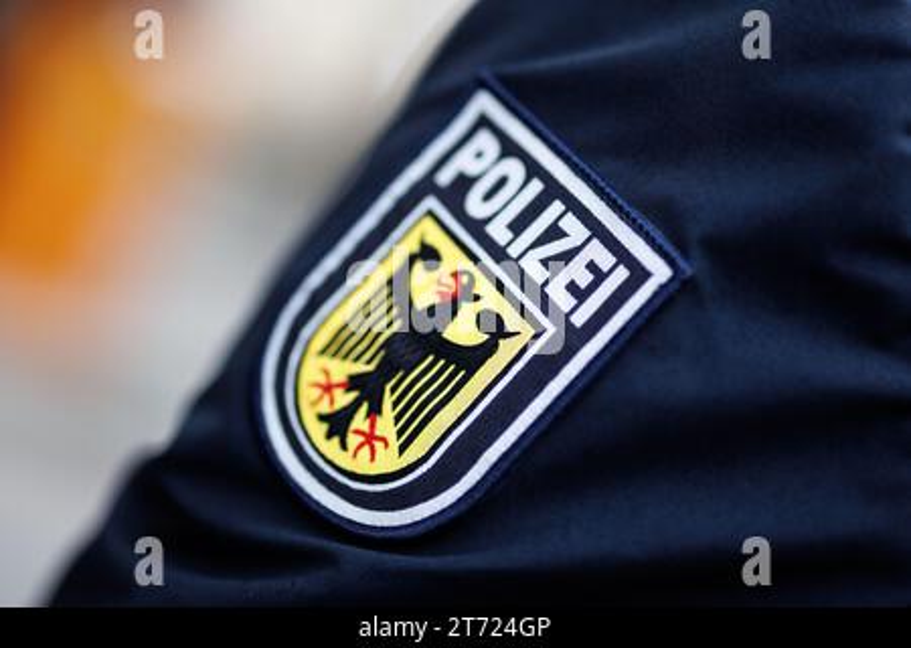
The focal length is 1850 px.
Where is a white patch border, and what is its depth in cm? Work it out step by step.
Pixel: (541, 397)
Opposite edges: (310, 495), (569, 171)
Apparent size = √((569 - 310)² + (495 - 171)²) = 415 px
Actual size ≈ 8.9 cm
Depth = focal length · actual size / apparent size = 1850 · 8.9 / 415 = 39.7 cm
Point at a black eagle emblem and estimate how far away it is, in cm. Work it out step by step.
Pixel: (405, 355)
Opposite edges: (339, 442), (470, 272)
Apparent size = √((470 - 339)² + (442 - 272)²) = 215 px
Actual size ≈ 4.6 cm
Depth = focal length · actual size / apparent size = 1850 · 4.6 / 215 = 39.6 cm
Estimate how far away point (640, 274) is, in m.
0.379
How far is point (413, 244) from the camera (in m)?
0.404
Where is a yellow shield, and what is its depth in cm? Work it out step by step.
Pixel: (405, 355)
Opposite edges: (328, 460), (474, 262)
Apparent size = √((474 - 328)² + (460 - 262)²) = 246 px
Actual size ≈ 5.2 cm
Depth = focal length · actual size / apparent size = 1850 · 5.2 / 246 = 39.1 cm
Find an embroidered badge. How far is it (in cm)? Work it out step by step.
Pixel: (452, 322)
Opposite edges: (306, 497), (586, 169)
Apparent size = √((586 - 306)² + (497 - 169)²) = 431 px
Actual size ≈ 9.1 cm
Depth = focal length · actual size / apparent size = 1850 · 9.1 / 431 = 39.1 cm
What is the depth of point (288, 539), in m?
0.390
